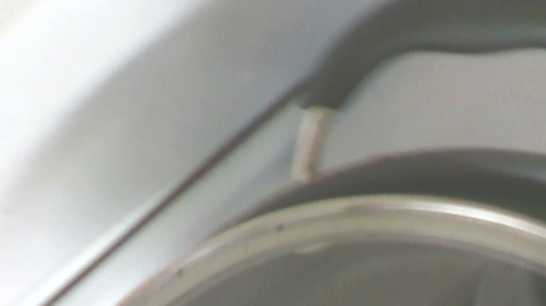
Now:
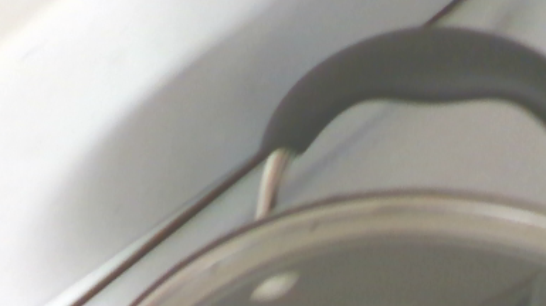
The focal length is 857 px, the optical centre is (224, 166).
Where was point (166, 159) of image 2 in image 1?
[194, 108]
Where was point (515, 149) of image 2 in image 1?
out of view
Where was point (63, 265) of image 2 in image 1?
[93, 217]
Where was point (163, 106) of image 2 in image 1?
[191, 56]
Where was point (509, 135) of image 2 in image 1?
[545, 66]
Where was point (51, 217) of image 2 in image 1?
[81, 173]
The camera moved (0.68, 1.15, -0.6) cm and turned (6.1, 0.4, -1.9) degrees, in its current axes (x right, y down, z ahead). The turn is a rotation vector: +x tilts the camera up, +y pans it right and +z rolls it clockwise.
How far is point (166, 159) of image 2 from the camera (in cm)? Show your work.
Same point in image 1: (194, 108)
Lens distortion: small
With the camera's turn undone = (194, 108) rotated by (-6.1, -0.4, 1.9) degrees = (188, 198)
Parallax in y = 198 - 159 = 39 px
Pixels from centre = 198 - 166 = 32 px
Depth = (focal length · move down - pixels from centre · move ahead) / parallax = (857 · 1.15 - 32 · (-0.6)) / 39 = (985.55 - (-19.2)) / 39 = 1004.75 / 39 = 25.8 cm
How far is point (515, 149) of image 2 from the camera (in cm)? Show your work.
Same point in image 1: out of view, so can't triangulate
Depth ≈ 28.2 cm
